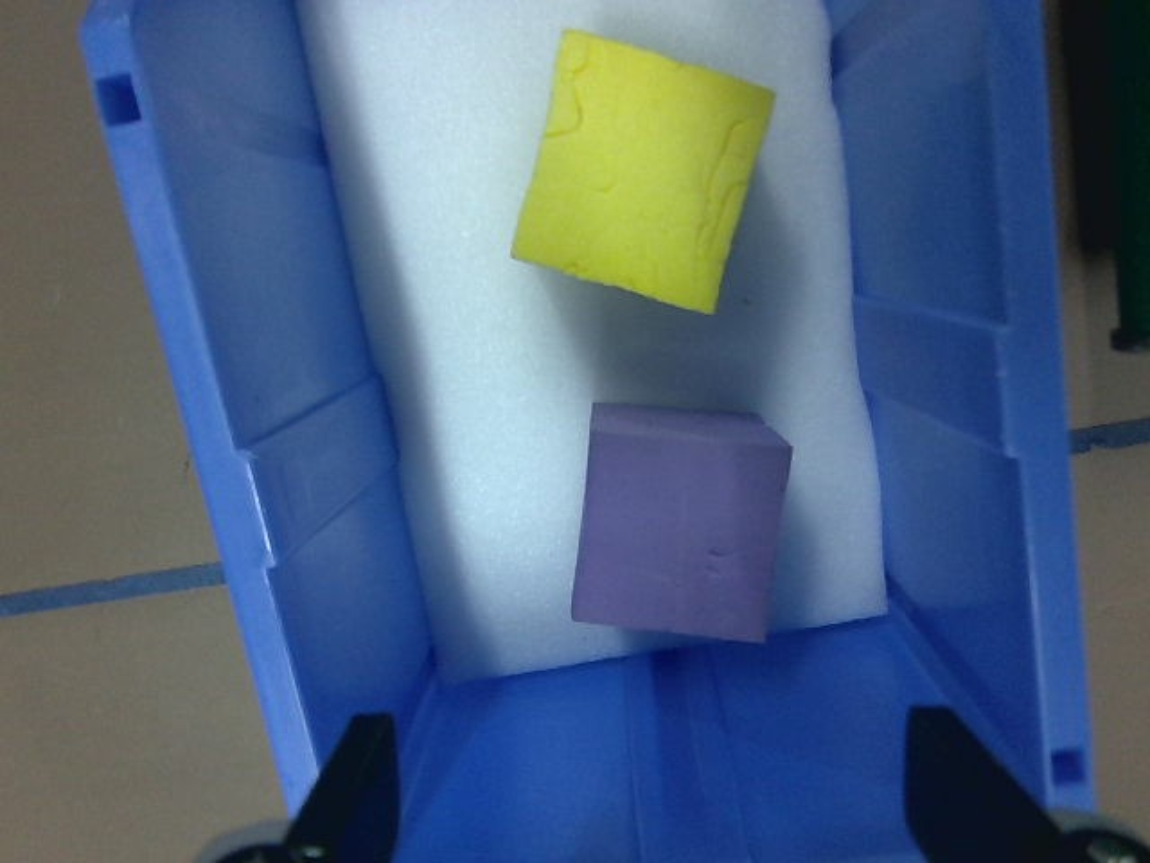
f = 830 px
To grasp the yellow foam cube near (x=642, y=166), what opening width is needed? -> ~56 mm
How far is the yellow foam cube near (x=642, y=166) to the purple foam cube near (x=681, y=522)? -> ~100 mm
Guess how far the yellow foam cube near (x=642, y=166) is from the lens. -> ~223 mm
